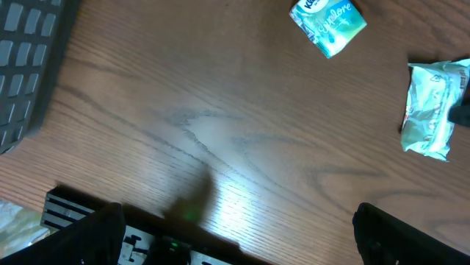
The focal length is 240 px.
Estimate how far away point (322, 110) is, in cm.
32.3
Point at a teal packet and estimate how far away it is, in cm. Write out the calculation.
Location: (439, 78)
Opposite edges: (429, 156), (440, 61)
Span in pixels = sqrt((440 - 429)**2 + (156 - 61)**2) = 96 px
Actual span ~ 12.4 cm
Depth = focal length * actual span / span in pixels = 240 * 12.4 / 96 = 31.0 cm
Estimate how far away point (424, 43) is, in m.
0.302
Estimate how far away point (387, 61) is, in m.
0.308
